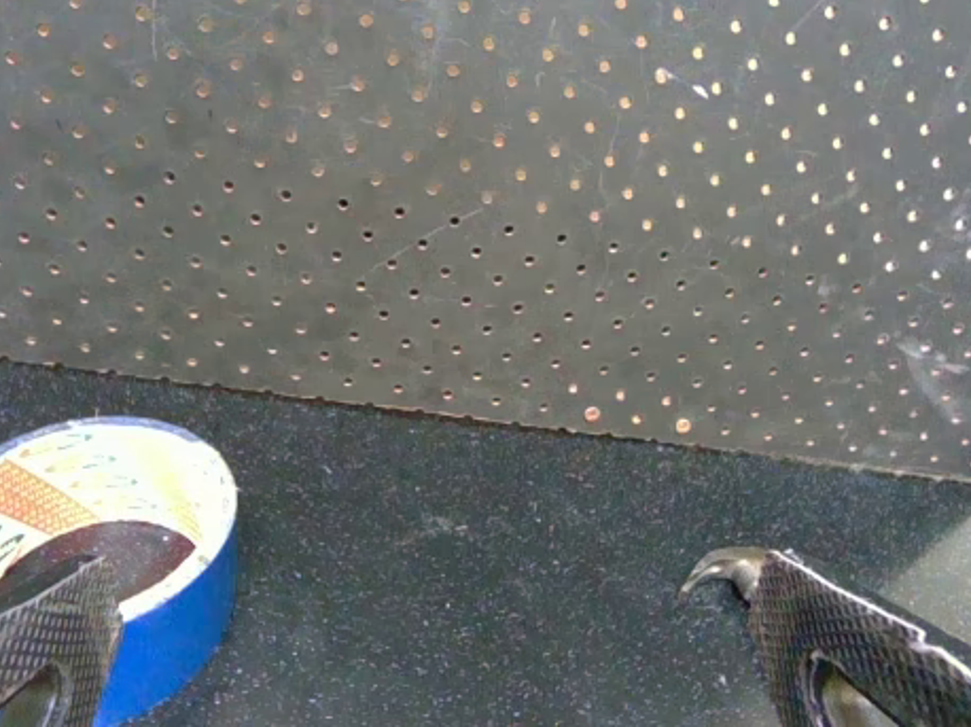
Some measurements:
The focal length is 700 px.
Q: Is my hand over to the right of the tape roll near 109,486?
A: yes
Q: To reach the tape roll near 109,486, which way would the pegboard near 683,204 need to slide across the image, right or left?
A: left
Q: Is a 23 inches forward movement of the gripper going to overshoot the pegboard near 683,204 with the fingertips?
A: yes
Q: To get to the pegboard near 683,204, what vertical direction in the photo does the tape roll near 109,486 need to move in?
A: up
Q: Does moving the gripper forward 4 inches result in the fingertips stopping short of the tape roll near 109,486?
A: yes
